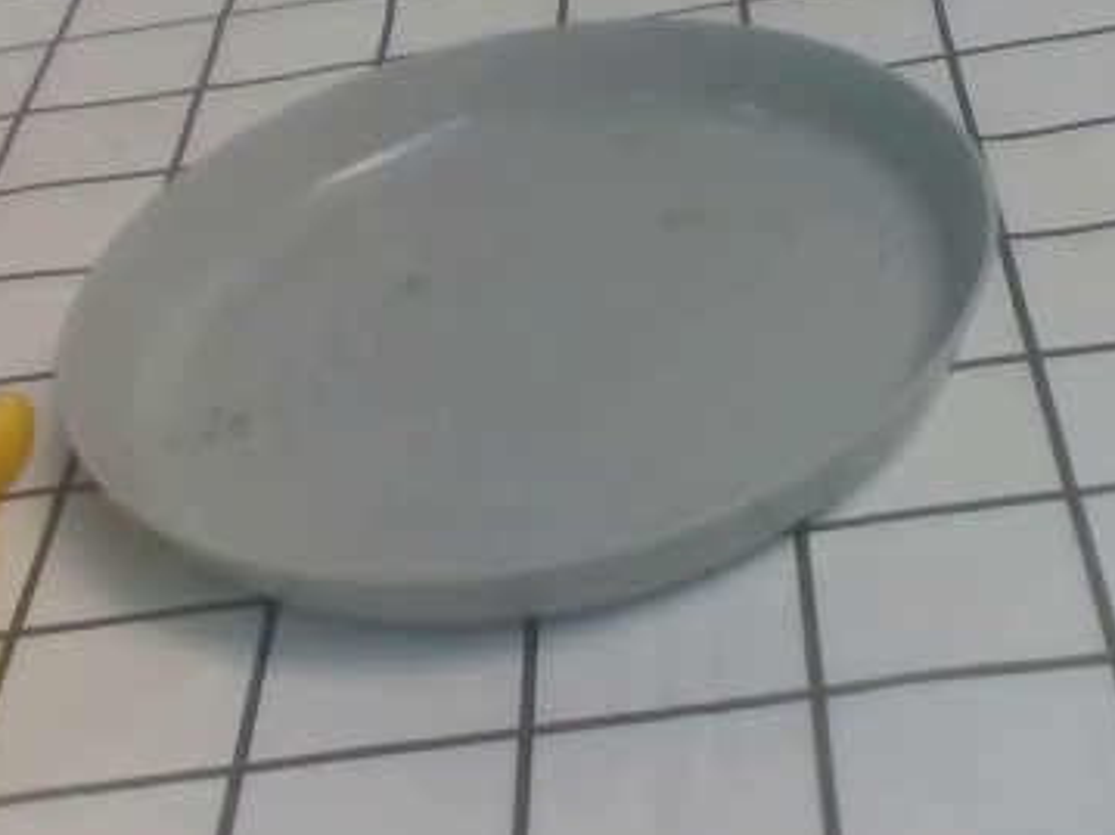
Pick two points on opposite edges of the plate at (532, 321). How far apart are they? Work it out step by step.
True span ≈ 18.7 cm
Edges: (67, 416), (993, 231)
Span in the image = sqrt((993 - 67)^2 + (416 - 231)^2) = 944 px
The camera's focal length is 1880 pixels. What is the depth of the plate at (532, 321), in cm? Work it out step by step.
Distance = focal length * true span / span in the image = 1880 * 18.7 / 944 = 37.2 cm
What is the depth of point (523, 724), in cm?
31.3
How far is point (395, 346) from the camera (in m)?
0.40
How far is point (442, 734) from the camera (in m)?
0.31
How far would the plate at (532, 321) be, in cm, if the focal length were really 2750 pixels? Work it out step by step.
Distance = focal length * true span / span in the image = 2750 * 18.7 / 944 = 54.5 cm
